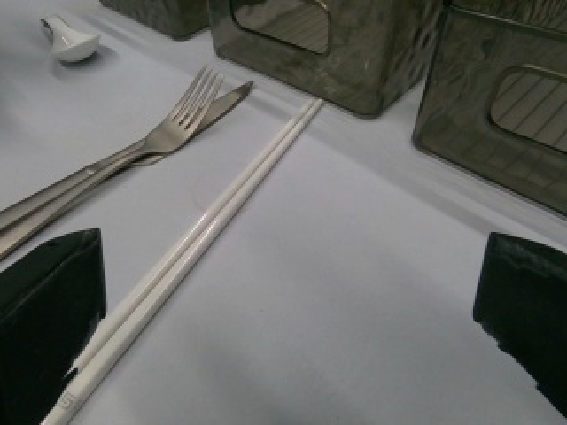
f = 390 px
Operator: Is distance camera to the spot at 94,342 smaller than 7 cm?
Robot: No.
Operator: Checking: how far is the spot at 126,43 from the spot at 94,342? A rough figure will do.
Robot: 28 cm.
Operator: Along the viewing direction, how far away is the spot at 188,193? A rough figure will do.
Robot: 21 cm.
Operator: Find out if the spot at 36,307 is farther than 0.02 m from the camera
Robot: Yes.
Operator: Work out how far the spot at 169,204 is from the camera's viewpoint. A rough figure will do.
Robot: 20 cm.
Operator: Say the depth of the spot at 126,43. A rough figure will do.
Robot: 33 cm.
